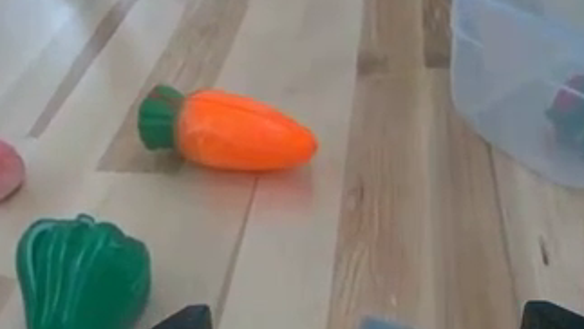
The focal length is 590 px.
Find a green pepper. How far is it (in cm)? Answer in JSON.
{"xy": [84, 264], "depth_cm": 21.8}
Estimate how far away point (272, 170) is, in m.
0.307
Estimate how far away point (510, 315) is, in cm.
24.1
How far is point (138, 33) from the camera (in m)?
0.422
